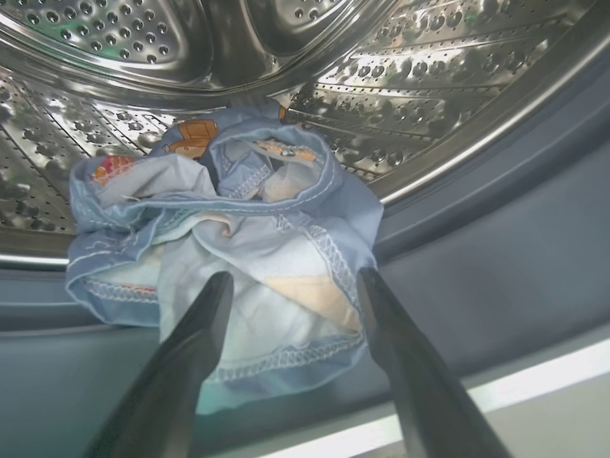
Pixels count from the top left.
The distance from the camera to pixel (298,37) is 32.0 cm.
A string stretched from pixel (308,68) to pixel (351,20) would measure 6.3 cm.
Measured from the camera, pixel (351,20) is 30.3 cm away.
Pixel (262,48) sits 32.9 cm from the camera.
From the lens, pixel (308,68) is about 33.6 cm away.
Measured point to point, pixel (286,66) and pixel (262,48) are 3.1 cm apart.
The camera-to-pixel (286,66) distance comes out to 34.0 cm.
